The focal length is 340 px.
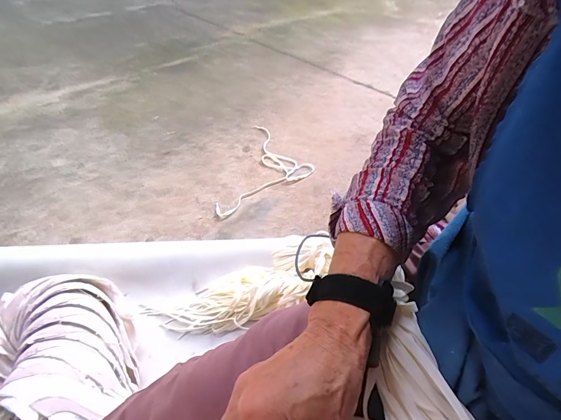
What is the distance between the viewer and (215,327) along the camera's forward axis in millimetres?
677

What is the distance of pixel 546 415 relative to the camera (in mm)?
230

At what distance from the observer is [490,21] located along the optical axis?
0.747ft

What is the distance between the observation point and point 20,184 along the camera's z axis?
43.26 inches

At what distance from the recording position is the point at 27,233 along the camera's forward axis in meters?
0.934

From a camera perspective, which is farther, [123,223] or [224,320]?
[123,223]

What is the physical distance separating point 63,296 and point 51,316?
0.047 m

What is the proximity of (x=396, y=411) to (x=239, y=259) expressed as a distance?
0.519 m

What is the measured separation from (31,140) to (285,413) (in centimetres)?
153.2

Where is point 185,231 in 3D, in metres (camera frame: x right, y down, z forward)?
(-0.254, 0.056, 0.906)

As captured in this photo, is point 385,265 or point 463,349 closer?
point 385,265

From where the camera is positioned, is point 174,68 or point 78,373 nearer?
point 78,373

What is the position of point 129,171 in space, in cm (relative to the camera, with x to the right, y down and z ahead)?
(-50.0, -12.8, 112.3)

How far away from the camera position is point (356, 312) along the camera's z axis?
0.756 ft

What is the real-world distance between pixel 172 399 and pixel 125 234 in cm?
70.2

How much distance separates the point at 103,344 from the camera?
0.534 metres

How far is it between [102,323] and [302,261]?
0.377 meters

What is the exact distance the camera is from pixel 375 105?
145.0cm

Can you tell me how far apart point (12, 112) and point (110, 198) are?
972 millimetres

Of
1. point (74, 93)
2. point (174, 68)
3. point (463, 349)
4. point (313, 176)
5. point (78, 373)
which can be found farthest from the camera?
point (174, 68)

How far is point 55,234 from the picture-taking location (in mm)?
925

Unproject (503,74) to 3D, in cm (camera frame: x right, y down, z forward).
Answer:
(14.8, -9.0, 22.5)

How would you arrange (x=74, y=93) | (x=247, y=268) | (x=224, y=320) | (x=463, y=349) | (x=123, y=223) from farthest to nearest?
1. (x=74, y=93)
2. (x=123, y=223)
3. (x=247, y=268)
4. (x=224, y=320)
5. (x=463, y=349)
